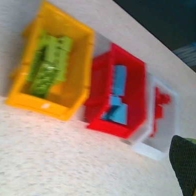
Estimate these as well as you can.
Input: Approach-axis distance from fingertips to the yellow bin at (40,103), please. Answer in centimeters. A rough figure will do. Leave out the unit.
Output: 20
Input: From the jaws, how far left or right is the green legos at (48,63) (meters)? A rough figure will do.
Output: 0.05 to the left
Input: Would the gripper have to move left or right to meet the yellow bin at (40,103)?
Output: left
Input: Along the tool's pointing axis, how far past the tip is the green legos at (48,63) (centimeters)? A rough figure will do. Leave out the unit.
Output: 25
